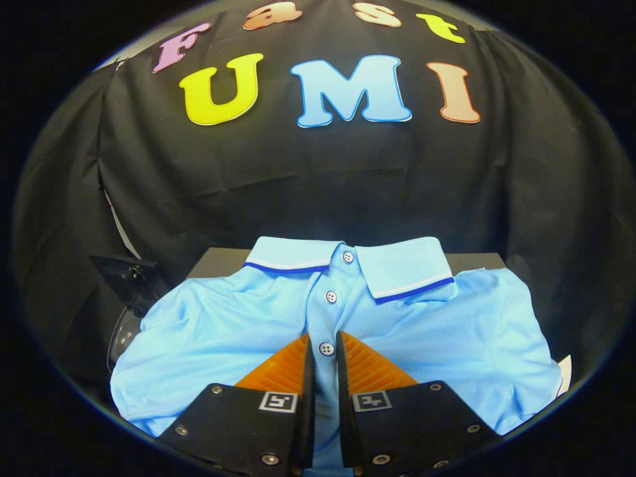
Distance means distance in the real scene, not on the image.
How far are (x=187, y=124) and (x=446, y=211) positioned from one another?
1005 mm

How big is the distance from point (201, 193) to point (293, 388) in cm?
80.4

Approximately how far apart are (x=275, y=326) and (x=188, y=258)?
0.896 meters

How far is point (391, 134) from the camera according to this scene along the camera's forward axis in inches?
21.53

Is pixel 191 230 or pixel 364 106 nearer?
pixel 364 106

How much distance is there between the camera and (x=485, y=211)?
0.608m

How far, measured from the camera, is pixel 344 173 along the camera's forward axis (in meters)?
0.655

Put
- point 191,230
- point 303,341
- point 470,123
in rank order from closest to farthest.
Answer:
point 303,341
point 470,123
point 191,230

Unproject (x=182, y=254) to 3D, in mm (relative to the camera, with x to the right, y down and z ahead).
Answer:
(-617, 81, 823)

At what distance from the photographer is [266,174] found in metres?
0.682

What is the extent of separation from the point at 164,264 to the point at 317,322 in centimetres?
101.5

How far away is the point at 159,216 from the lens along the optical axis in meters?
0.710

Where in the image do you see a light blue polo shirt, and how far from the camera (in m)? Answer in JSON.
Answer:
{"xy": [218, 325], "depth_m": 0.145}

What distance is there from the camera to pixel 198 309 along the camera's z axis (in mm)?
158

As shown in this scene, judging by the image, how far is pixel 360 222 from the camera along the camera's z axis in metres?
0.743

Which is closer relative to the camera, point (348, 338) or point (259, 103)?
point (348, 338)

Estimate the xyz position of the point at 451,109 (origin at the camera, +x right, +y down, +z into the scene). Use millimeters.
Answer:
(410, -474, 444)

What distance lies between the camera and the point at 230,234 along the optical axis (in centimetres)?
80.5

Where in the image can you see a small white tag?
[564,372]
